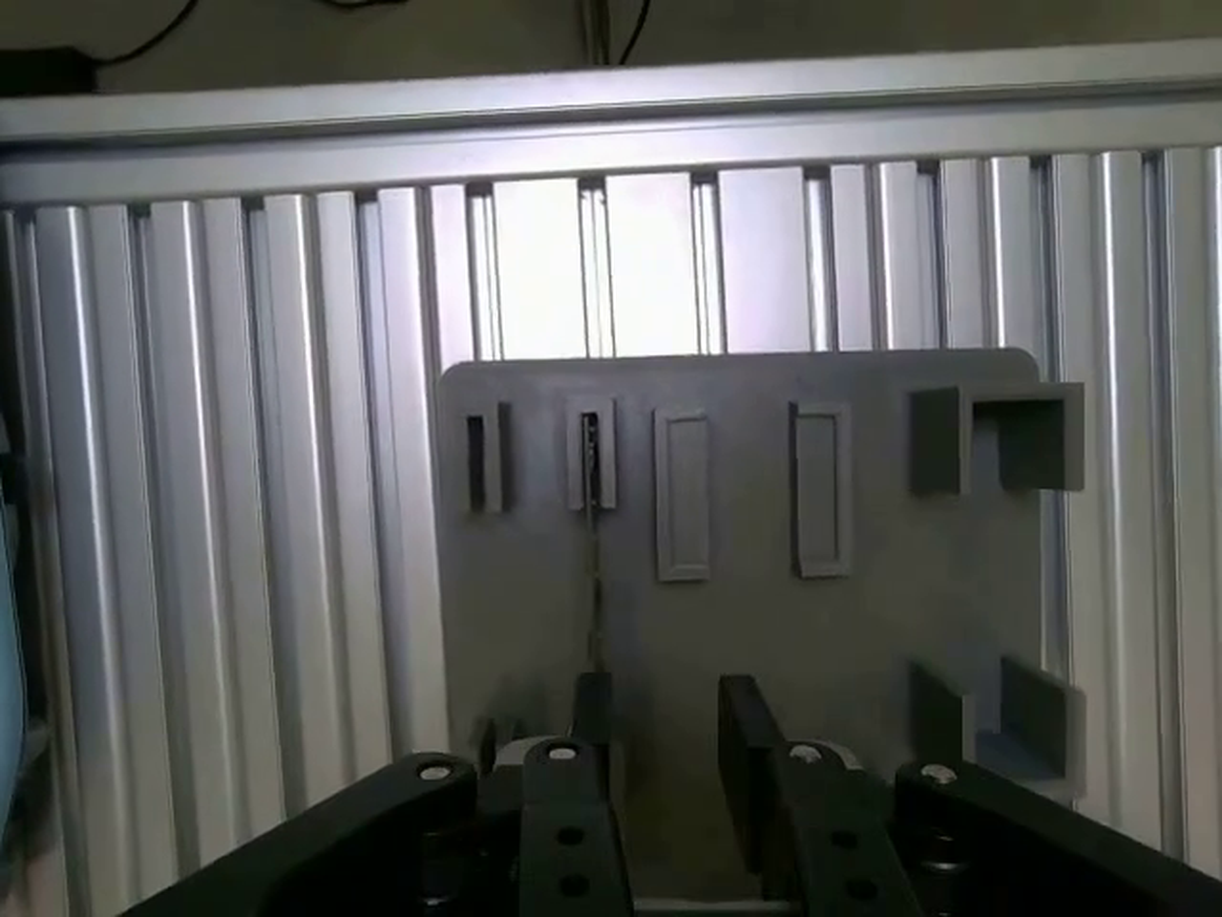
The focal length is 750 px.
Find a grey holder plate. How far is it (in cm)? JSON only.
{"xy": [816, 533], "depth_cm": 25.2}
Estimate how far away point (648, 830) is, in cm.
26.3
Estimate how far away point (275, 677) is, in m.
0.267
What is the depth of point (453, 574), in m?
0.261
